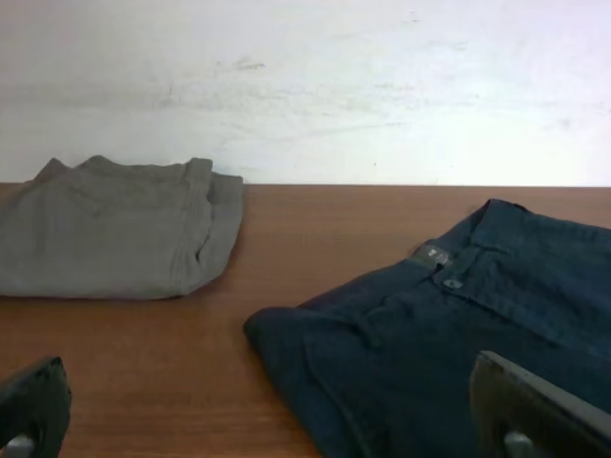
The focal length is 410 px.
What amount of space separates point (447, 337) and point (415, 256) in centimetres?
11.8

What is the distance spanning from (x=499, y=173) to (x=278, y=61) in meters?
0.371

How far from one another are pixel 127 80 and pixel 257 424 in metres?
0.476

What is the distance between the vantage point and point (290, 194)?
0.596m

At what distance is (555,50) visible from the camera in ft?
1.867

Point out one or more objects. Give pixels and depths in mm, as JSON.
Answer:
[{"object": "white wall", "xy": [271, 76], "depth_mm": 554}, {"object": "navy cloth", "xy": [500, 331], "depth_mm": 361}]

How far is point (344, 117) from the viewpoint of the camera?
58.8 centimetres

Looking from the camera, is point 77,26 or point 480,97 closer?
point 77,26

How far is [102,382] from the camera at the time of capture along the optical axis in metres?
0.293

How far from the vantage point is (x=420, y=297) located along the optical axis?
1.276 feet

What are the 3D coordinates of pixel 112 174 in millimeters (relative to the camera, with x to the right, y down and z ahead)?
(-269, -75, 555)

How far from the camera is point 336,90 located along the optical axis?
1.870 feet

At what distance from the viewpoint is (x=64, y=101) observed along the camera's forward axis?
54.7 centimetres

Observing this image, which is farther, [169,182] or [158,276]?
[169,182]

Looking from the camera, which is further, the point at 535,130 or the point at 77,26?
the point at 535,130

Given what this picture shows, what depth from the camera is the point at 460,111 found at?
597 millimetres

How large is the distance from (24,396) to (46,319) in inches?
12.79

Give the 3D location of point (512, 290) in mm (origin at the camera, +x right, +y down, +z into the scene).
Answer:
(195, 59, 407)
